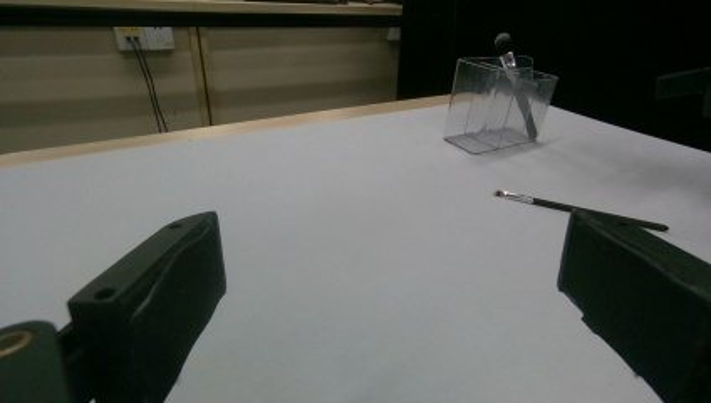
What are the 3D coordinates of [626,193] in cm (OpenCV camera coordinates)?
(28.5, -0.8, 37.7)

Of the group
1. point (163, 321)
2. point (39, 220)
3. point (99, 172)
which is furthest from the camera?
point (99, 172)

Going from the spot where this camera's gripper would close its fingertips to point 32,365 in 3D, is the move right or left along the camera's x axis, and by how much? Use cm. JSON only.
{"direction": "left", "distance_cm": 5.3}

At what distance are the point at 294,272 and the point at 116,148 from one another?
0.33m

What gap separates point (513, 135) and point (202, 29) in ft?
4.13

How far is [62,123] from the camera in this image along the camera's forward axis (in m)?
1.19

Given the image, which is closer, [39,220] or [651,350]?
[651,350]

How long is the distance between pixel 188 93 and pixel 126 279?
4.961 feet

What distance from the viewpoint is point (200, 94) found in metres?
1.41

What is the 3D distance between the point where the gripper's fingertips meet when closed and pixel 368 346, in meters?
0.11

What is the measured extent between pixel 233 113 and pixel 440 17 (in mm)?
898

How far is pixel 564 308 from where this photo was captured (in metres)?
0.23

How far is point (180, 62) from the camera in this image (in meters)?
1.32

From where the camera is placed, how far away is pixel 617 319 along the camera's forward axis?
0.08m

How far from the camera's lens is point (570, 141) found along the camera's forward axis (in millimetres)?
498

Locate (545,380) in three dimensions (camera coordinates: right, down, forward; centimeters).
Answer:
(10.1, 9.4, 18.9)

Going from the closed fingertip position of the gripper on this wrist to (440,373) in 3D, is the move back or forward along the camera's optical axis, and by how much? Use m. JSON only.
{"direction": "forward", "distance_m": 0.076}

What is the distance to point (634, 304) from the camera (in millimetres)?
72

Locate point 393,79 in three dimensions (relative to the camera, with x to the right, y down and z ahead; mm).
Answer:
(209, -650, 1944)

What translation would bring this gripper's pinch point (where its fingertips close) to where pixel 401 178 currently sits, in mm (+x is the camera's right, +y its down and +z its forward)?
(38, -29, 260)

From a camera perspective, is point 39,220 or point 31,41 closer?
point 39,220

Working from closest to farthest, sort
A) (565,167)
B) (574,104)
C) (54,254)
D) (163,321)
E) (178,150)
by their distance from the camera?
1. (163,321)
2. (54,254)
3. (178,150)
4. (565,167)
5. (574,104)

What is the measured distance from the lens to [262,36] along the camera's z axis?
1.45 meters

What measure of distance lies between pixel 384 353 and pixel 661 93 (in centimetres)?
41.9

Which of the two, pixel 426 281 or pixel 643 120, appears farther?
pixel 643 120

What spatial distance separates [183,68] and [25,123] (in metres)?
0.51

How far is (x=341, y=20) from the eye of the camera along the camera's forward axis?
46.68 inches
